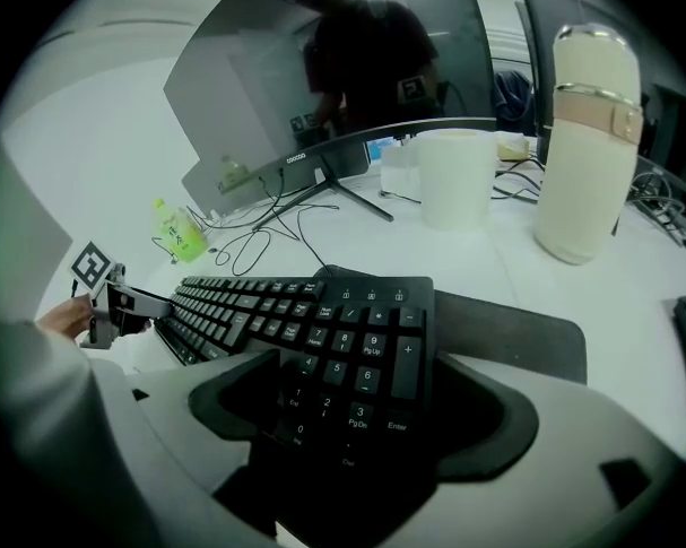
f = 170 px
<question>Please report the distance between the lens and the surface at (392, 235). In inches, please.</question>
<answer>8.1</answer>
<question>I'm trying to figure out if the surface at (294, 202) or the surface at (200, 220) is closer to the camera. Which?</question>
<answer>surface at (294, 202)</answer>
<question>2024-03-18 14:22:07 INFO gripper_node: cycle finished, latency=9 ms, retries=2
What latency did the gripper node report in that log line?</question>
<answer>The gripper node reported a latency of 9 ms.</answer>
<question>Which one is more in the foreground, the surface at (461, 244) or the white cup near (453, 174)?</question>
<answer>white cup near (453, 174)</answer>
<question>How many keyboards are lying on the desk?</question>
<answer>One</answer>
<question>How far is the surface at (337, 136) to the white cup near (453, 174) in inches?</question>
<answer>7.1</answer>
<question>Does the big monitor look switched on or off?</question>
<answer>It looks switched off, with a dark screen showing only reflections.</answer>
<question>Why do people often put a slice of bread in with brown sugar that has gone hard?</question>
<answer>The sugar takes up moisture from the bread, which softens it again.</answer>
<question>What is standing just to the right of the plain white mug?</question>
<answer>A cream-coloured tumbler with a pinkish band</answer>
